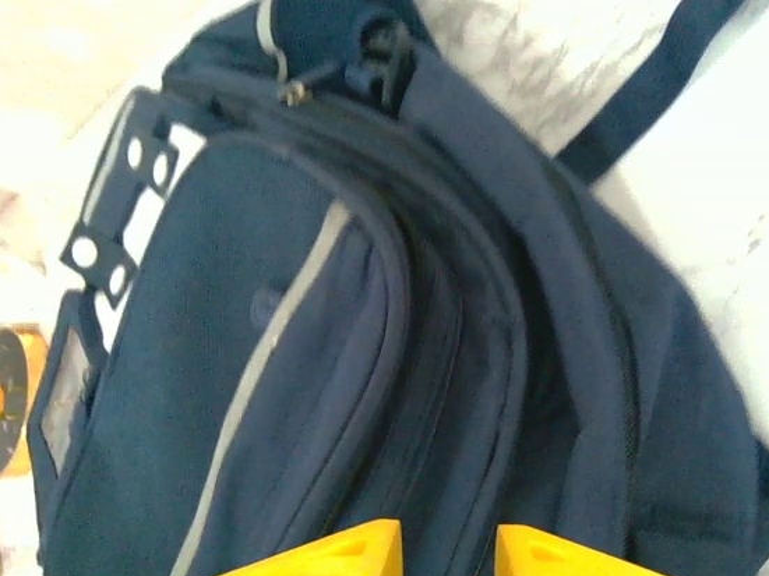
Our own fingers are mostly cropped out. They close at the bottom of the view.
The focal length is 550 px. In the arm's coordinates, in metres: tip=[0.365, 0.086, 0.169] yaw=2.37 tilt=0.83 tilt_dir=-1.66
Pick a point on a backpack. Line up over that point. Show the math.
Backpack: at (388, 317)
Going straight down, the gripper lands at: (582, 513)
Gap right in the picture ≈ -0.043 m
Gap up in the picture ≈ 0.052 m
Picture right, in the arm's axes = (cos(yaw), sin(yaw)) = (cos(2.37), sin(2.37)) = (-0.717, 0.697)
Picture up, in the arm's axes = (-sin(yaw), cos(yaw)) = (-0.697, -0.717)
Move = gap right × picture right + gap up × picture up = -0.043 × (-0.717, 0.697) + 0.052 × (-0.697, -0.717) = (-0.005, -0.067) m
New position = tip + move = (0.365, 0.086) + (-0.005, -0.067) = (0.360, 0.019) m
Length of the move = √((-0.005)² + (-0.067)²) = 0.067 m
Lined up before the move (within 0.02 m)? 0.067 ≥ 0.02, so no
